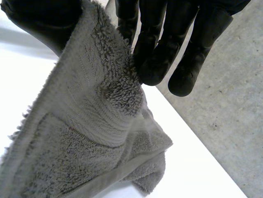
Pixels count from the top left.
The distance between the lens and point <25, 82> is forty centimetres.
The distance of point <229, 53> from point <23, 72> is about sixty-one centimetres.
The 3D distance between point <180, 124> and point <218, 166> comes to eighteen centimetres.
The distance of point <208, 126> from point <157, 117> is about eighteen centimetres.
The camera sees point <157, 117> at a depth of fifty-five centimetres.
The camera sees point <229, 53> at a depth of fifty-one centimetres.
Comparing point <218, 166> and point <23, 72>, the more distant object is point <218, 166>.
